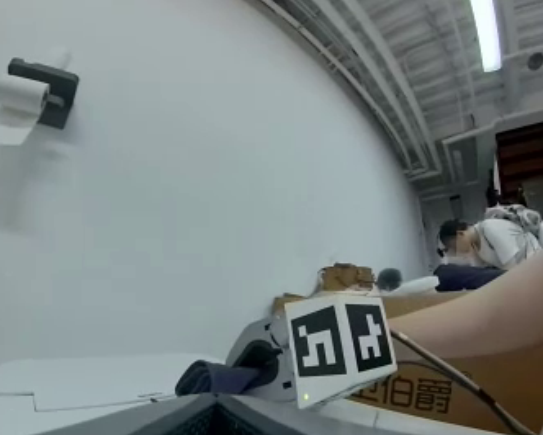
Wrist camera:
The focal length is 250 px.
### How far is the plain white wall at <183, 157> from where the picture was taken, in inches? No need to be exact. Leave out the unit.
28

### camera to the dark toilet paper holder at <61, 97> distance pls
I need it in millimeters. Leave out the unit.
440

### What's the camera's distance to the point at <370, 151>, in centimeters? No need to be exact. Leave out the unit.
220

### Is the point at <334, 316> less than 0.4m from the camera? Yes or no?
Yes

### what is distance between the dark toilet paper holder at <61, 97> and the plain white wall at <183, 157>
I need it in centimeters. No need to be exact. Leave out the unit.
37

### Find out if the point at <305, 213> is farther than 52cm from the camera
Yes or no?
Yes

